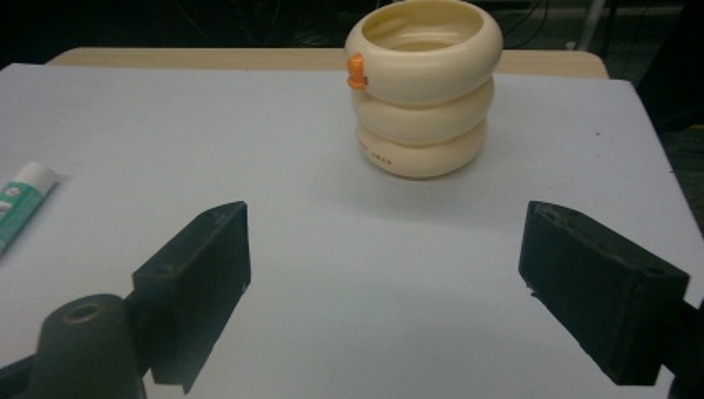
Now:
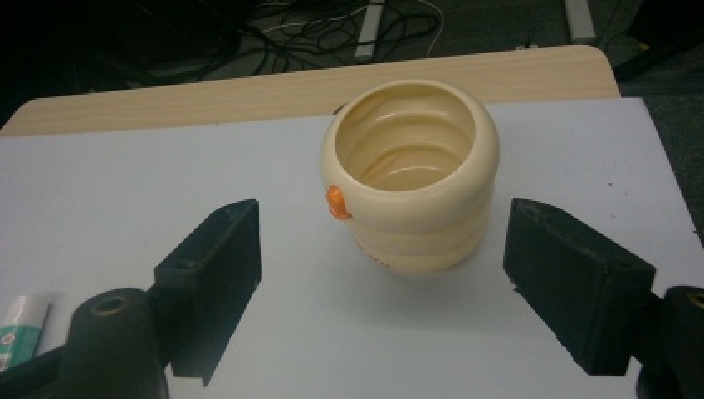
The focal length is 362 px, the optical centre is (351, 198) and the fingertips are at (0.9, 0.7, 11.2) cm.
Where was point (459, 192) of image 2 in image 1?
[464, 59]
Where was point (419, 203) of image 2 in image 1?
[428, 63]
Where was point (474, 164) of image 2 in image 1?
[479, 41]
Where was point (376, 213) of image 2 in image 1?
[389, 72]
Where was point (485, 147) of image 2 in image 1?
[492, 34]
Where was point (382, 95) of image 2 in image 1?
[406, 15]
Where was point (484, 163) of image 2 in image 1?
[487, 44]
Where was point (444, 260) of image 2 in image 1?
[443, 159]
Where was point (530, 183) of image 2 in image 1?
[525, 128]
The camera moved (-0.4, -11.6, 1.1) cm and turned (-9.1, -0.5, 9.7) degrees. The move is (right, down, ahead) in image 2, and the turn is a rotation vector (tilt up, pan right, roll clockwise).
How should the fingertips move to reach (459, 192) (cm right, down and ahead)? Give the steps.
Same point in image 1: (464, 59)
Lens distortion: small
Corrected for the turn = (464, 59) rotated by (9.1, 0.5, -9.7) degrees = (445, -32)
Disparity in y = -32 - 192 = -224 px
Pixels from centre = -32 - 198 = -230 px
Depth = (focal length * move down - pixels from centre * move ahead) / disparity = (362 * (-11.6) - (-230) * 1.1) / (-224) = (-4199.2 - (-253)) / (-224) = -3946.2 / (-224) = 17.6 cm
Right of the camera = (x - centre x) * depth / focal length = (459 - 351) * 17.6 / 362 = 5.3 cm
Down from the camera = (y - centre y) * depth / focal length = (192 - 198) * 17.6 / 362 = -0.3 cm
Offset = (right, down, depth) - fingertips = (5.3, -0.3, 17.6) - (0.9, 0.7, 11.2) = (4.4, -1.0, 6.4) cm
If I closed now, would that point be between the fingertips? no
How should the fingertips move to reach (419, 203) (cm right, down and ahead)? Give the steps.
Same point in image 1: (428, 63)
Lens distortion: small
Corrected for the turn = (428, 63) rotated by (9.1, 0.5, -9.7) degrees = (407, -20)
Disparity in y = -20 - 203 = -223 px
Pixels from centre = -20 - 198 = -218 px
Depth = (focal length * move down - pixels from centre * move ahead) / disparity = (362 * (-11.6) - (-218) * 1.1) / (-223) = (-4199.2 - (-239.8)) / (-223) = -3959.4 / (-223) = 17.8 cm
Right of the camera = (x - centre x) * depth / focal length = (419 - 351) * 17.8 / 362 = 3.3 cm
Down from the camera = (y - centre y) * depth / focal length = (203 - 198) * 17.8 / 362 = 0.2 cm
Offset = (right, down, depth) - fingertips = (3.3, 0.2, 17.8) - (0.9, 0.7, 11.2) = (2.4, -0.5, 6.6) cm
If I closed now, would that point be between the fingertips? no
